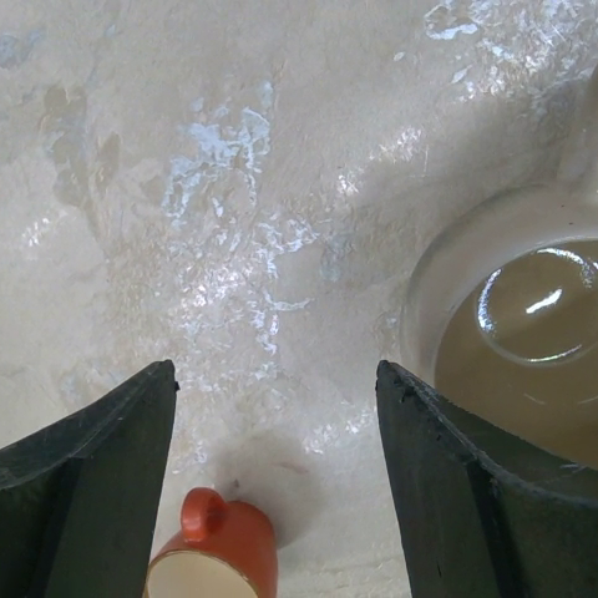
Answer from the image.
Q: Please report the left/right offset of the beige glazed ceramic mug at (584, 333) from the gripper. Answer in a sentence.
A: The lateral move that lines the hand up with the beige glazed ceramic mug at (584, 333) is 12.5 cm right.
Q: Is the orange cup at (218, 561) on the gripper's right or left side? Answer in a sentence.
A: Relative to my fingers, the orange cup at (218, 561) is on my left.
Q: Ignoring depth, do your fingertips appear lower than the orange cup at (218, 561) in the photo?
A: Nope.
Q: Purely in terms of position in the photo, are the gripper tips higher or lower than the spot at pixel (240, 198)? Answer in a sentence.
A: In the photo, the gripper tips appear lower than the spot at pixel (240, 198).
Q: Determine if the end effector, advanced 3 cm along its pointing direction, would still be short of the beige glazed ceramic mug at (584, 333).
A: Yep.
